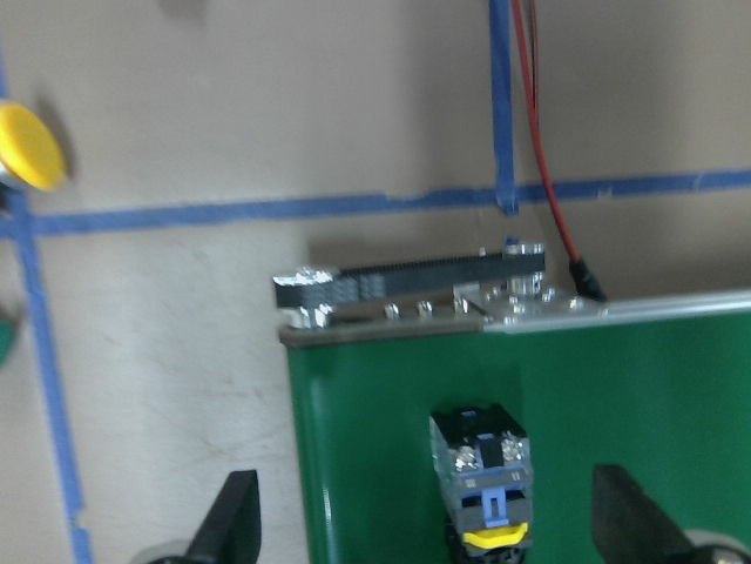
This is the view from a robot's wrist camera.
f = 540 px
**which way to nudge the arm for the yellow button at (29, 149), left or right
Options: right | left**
left

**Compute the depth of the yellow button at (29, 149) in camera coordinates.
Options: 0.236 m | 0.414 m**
0.236 m

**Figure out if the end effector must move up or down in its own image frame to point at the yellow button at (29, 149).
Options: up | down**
up

